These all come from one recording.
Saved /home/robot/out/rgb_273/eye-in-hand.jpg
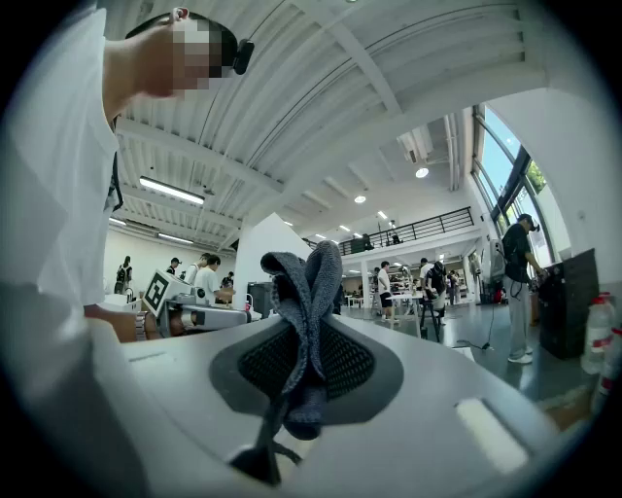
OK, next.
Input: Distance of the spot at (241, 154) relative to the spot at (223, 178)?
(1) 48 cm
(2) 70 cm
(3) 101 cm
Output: 2
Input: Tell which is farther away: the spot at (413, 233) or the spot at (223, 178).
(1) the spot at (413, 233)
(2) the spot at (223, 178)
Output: 1
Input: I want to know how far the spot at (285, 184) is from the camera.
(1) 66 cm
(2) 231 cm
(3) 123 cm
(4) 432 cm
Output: 2
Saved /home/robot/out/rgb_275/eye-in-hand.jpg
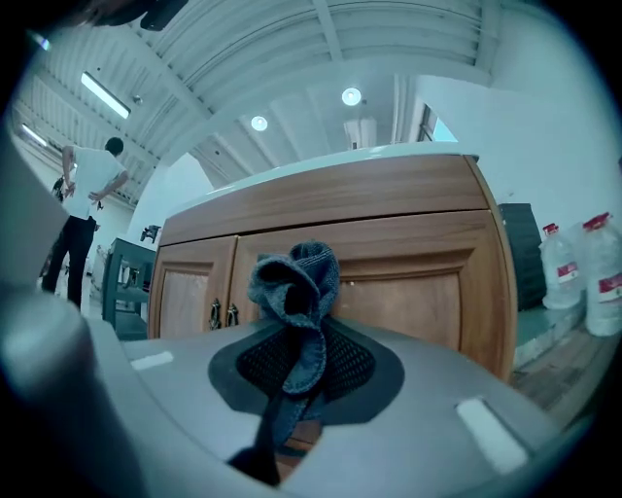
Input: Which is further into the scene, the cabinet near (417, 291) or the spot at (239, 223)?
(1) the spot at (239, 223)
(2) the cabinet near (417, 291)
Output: 1
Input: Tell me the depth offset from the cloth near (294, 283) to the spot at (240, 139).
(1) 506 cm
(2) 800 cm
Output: 1
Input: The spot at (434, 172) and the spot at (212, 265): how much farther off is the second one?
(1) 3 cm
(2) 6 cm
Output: 2
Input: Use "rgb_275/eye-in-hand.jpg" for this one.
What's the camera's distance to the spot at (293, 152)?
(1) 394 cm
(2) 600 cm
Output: 2
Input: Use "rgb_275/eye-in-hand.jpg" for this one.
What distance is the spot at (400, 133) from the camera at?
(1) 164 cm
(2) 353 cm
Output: 2
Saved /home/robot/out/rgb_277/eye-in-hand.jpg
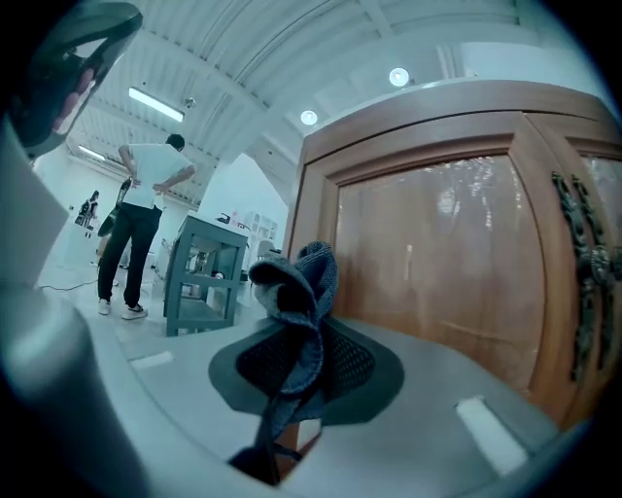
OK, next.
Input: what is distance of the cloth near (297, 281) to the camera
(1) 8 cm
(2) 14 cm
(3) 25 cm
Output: 1
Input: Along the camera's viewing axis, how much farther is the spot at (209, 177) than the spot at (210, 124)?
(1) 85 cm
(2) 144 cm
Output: 2
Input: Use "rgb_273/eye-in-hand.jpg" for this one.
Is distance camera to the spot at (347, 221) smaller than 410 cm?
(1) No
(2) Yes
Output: 1
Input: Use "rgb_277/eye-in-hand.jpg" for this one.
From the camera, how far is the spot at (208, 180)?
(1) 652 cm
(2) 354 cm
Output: 2
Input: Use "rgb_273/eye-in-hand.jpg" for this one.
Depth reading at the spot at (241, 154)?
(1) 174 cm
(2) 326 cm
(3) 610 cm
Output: 1
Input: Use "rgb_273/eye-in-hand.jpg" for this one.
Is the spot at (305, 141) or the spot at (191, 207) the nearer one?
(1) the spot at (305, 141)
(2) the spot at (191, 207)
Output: 1
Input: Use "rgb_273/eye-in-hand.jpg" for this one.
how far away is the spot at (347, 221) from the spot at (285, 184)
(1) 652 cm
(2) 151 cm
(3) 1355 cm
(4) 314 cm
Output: 1
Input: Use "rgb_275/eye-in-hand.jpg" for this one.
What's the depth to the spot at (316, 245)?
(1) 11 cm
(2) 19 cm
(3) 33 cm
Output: 1
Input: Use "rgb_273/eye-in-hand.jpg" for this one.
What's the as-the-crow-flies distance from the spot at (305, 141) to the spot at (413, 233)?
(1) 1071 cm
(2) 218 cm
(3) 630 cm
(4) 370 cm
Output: 3
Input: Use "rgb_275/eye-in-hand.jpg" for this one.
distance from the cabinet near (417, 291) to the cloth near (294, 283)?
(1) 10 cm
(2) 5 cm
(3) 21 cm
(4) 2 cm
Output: 1
